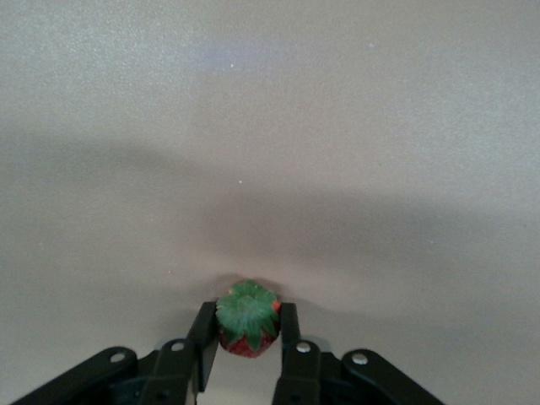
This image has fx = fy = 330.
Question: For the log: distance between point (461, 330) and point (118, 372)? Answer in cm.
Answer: 16.2cm

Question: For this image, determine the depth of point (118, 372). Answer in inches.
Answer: 4.1in

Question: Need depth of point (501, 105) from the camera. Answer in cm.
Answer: 14.7cm

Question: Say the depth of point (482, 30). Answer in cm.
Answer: 14.1cm

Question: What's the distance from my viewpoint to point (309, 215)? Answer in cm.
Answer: 15.5cm

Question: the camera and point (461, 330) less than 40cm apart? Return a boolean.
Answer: True

